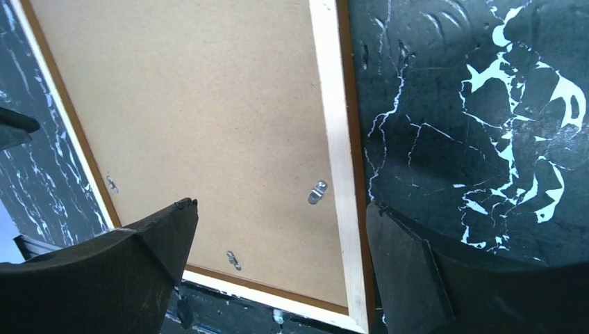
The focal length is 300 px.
Still short of the board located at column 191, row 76 after the jaws advance 60 millimetres straight ahead?
=> Yes.
if the hand moves 35 millimetres straight ahead, does it still fall short of the small metal clip located at column 315, row 195
=> Yes.
What lateral correction lines the TCP up with the board? Give it in millimetres. Roughly is fine.
=> Left by 72 millimetres.
The small metal clip located at column 315, row 195, left of the hand or right of it?
=> Right.
